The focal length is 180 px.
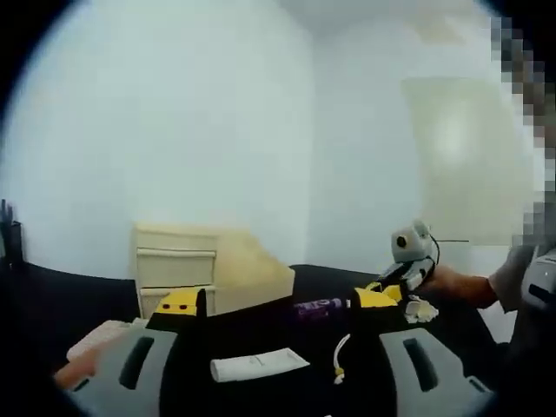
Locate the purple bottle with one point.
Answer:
(317,307)

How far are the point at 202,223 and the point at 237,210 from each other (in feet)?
0.417

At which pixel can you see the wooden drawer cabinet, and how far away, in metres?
[204, 269], 0.264 metres

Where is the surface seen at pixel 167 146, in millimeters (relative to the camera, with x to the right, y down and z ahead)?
(-297, -163, 389)

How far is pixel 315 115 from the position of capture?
0.906 meters

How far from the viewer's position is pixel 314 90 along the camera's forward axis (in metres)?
0.924

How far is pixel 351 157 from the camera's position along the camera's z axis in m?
0.765

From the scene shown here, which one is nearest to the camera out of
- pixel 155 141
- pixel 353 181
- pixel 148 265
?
pixel 148 265

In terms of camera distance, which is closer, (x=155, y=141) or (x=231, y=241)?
(x=155, y=141)

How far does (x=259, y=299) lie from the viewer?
345 millimetres

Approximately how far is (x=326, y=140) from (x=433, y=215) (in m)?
0.608

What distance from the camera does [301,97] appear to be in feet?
2.761

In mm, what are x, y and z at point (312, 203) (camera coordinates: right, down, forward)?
(145, -27, 872)

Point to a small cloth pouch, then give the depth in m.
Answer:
[417, 310], 0.230 m

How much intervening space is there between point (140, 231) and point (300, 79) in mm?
1038

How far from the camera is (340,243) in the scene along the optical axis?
2.498ft

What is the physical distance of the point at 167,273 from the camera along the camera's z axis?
0.218 meters

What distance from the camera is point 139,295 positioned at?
179mm

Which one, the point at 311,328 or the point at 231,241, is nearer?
the point at 311,328

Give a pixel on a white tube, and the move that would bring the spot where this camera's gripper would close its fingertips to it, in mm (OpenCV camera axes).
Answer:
[259,366], offset (-22, 121, 21)

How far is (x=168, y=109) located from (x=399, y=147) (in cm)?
83.3
